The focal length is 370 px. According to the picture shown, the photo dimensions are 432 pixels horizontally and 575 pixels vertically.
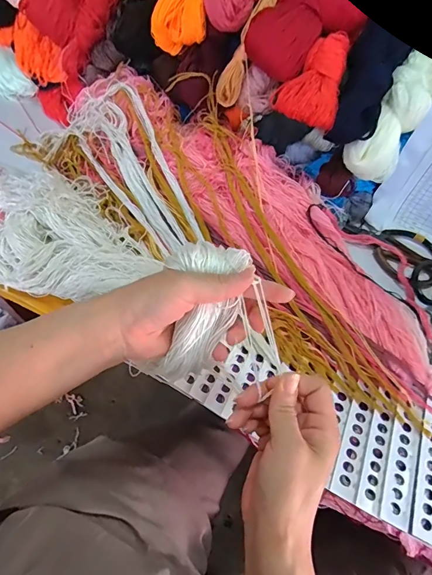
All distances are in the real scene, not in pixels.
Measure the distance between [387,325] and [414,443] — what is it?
128 mm

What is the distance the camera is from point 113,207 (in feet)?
1.786

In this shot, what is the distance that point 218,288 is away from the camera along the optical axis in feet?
0.931

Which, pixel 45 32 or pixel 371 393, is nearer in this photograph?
pixel 371 393

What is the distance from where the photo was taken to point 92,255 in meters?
0.468

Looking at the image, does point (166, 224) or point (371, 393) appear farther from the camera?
point (166, 224)

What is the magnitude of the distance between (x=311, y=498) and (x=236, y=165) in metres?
0.444

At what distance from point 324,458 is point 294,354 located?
18.1cm

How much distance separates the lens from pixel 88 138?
1.942 ft

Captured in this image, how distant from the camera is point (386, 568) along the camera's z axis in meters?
0.576

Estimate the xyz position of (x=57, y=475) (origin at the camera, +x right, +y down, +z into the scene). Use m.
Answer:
(-0.199, 0.236, 0.465)

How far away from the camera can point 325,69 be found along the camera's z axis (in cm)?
48.1

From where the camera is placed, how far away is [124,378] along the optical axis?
42.10 inches

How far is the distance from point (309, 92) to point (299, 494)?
45.6 centimetres

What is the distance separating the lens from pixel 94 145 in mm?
575

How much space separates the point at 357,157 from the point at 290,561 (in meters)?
0.484

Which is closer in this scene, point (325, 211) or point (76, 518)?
point (76, 518)

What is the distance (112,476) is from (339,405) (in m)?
0.296

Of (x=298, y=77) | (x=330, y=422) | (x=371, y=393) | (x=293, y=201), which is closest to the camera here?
(x=330, y=422)

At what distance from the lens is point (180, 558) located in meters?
0.429

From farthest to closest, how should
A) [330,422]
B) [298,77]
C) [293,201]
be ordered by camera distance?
1. [293,201]
2. [298,77]
3. [330,422]

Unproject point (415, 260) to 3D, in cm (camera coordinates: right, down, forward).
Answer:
(30.4, -4.1, 56.4)

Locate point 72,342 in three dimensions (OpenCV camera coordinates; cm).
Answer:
(-10.8, 4.1, 28.0)
